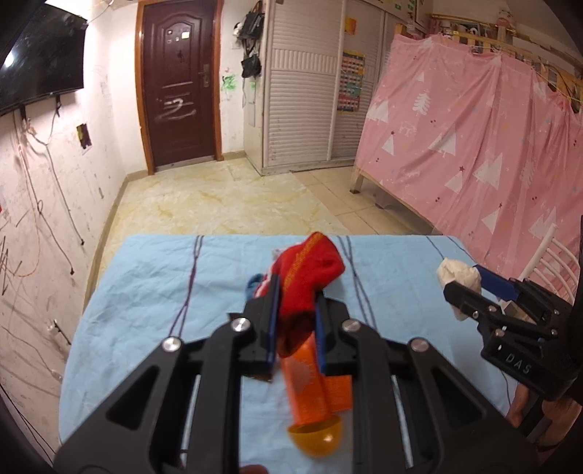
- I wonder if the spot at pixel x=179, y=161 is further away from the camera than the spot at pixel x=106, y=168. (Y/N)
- Y
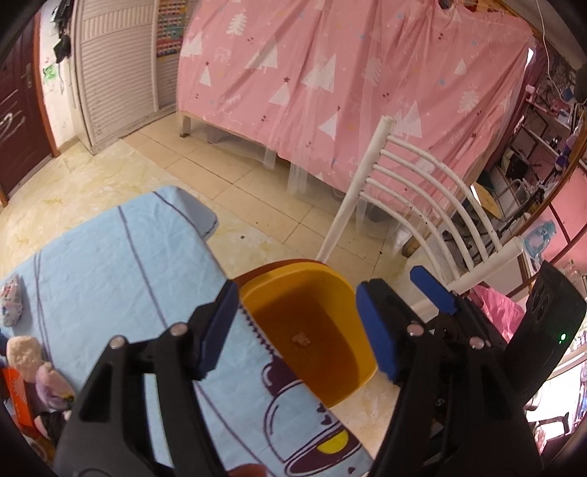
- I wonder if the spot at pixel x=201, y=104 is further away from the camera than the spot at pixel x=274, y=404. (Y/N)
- Y
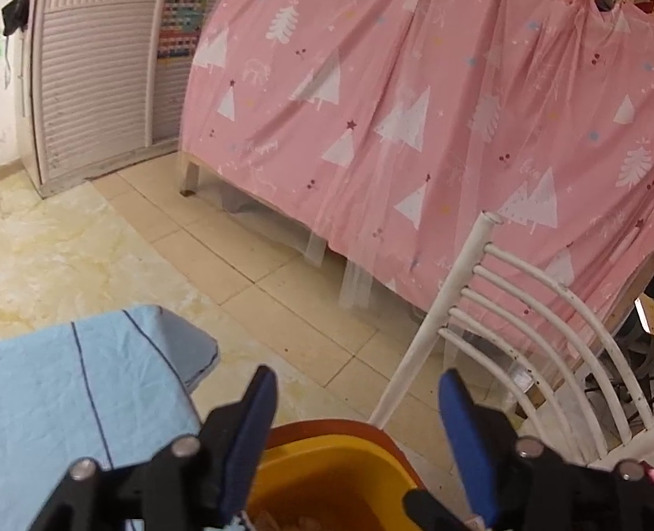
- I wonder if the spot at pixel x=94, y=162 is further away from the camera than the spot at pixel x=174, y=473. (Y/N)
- Y
